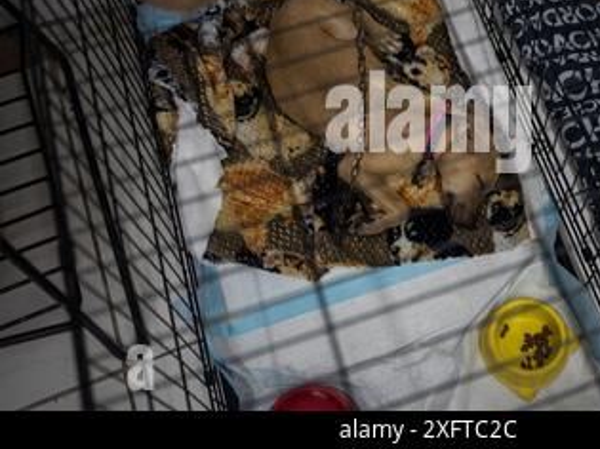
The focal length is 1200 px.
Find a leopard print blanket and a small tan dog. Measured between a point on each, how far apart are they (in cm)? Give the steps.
Leopard print blanket: at (296, 153), depth ≈ 179.3 cm
Small tan dog: at (336, 63), depth ≈ 174.9 cm
Difference in the image plane ≈ 14.6 cm
Depth difference = 179.3 - 174.9 = 4.4 cm
Distance = √(difference in the image plane² + depth difference²) = √(14.6² + 4.4²) = 15.2 cm
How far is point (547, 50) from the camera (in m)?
1.836
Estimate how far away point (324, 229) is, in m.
1.754
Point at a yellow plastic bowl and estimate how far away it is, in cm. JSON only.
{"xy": [526, 345], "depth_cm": 167.7}
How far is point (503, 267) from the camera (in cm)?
174.6
